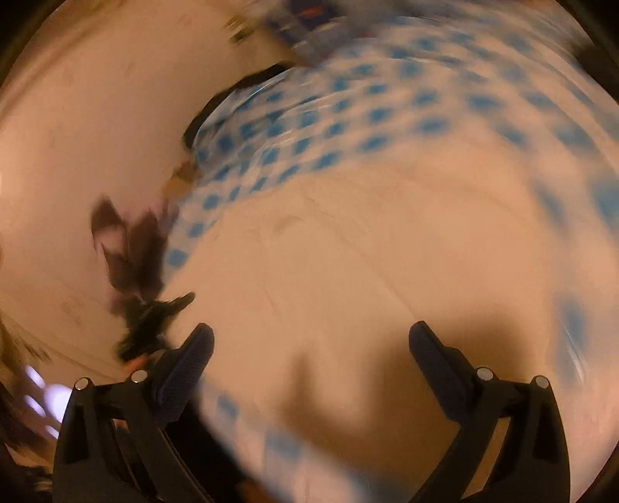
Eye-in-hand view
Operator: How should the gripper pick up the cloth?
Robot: Pinch a loose fold gently
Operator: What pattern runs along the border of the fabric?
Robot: It has a blue and white checked pattern.
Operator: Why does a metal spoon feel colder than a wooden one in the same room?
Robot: Metal conducts heat away from your hand faster than wood does.
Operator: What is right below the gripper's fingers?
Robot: A pale cloth surface
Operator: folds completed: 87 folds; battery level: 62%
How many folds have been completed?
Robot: 87 folds have been completed.
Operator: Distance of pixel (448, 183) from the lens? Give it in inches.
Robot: 9.4 inches
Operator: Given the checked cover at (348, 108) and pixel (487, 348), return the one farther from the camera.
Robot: the checked cover at (348, 108)
